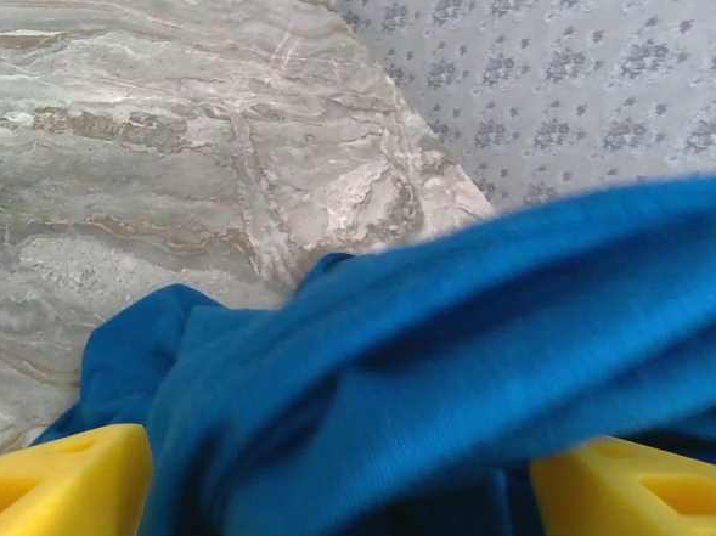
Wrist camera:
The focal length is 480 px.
How far left/right must the TCP travel to sit in line with the cloth seen at (364,423)? (Unit: centimeters) Just about 0.3 cm right.
